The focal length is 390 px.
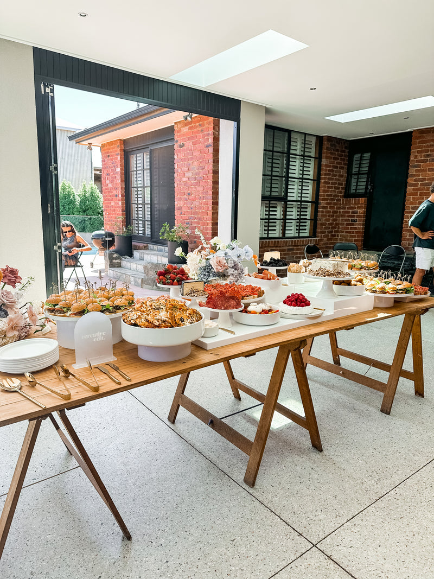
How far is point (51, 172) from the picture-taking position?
3.86 metres

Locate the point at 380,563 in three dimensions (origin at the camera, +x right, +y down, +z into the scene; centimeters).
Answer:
(61, 102, 145)

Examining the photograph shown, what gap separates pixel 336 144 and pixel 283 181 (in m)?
1.52

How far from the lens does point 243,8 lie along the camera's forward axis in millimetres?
2889

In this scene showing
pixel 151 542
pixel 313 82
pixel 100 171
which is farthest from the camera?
pixel 100 171

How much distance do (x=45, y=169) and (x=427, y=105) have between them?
195 inches

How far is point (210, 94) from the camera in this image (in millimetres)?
4852

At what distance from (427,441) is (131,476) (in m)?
1.68

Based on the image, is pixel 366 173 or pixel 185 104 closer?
pixel 185 104

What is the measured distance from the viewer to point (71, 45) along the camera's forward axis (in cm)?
355

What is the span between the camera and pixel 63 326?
60.8 inches

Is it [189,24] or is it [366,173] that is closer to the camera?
[189,24]

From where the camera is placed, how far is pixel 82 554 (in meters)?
1.46

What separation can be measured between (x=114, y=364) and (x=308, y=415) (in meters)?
1.19

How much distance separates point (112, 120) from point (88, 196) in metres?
6.79

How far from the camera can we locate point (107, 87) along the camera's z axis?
404cm

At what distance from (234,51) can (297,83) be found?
2.78 feet

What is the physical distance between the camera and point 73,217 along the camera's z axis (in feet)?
33.5

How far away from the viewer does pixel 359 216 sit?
7.69 meters

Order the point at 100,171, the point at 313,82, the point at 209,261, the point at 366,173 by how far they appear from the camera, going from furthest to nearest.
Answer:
the point at 100,171 → the point at 366,173 → the point at 313,82 → the point at 209,261

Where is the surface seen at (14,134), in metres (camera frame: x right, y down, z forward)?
(-1.86, -1.43, 3.59)

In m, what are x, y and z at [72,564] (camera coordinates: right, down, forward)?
(-0.52, 1.00, 1.42)
